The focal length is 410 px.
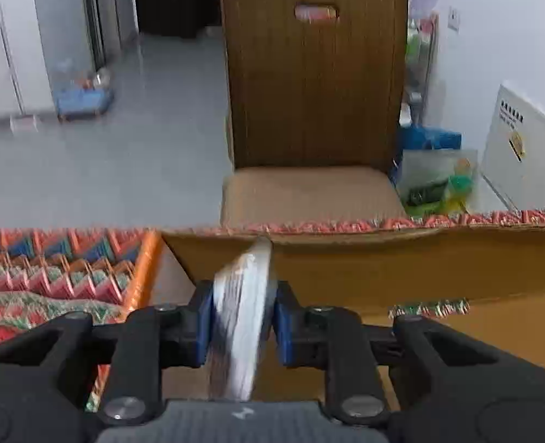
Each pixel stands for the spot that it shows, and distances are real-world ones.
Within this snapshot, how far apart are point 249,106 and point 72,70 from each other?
216.7cm

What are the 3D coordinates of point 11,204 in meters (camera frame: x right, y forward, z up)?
(-1.187, 1.582, 0.060)

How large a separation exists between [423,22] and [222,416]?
182.4cm

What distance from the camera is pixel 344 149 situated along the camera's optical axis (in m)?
0.889

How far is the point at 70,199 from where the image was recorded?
1626 mm

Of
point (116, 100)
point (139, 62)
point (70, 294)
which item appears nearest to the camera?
point (70, 294)

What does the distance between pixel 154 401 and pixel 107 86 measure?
2761mm

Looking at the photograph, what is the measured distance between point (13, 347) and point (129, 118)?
2.411 metres

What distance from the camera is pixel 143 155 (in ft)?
6.308

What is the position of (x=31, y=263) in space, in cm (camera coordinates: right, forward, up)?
(-18.3, 27.1, -3.5)

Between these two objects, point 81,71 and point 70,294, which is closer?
point 70,294

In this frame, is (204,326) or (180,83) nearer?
(204,326)

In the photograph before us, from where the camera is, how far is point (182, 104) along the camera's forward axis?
2402 mm

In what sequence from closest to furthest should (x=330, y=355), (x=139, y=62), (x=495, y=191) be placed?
(x=330, y=355), (x=495, y=191), (x=139, y=62)

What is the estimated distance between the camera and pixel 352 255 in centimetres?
20.8

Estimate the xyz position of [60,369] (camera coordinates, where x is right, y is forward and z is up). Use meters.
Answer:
(-0.041, 0.068, -0.030)

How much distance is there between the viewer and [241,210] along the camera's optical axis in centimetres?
79.2

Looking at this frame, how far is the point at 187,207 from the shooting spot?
1.617 m

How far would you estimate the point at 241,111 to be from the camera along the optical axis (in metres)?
0.831

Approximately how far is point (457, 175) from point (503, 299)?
125.1cm

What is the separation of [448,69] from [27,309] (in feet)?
5.425

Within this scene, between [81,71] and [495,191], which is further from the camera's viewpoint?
[81,71]

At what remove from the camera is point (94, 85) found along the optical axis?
7.773 feet
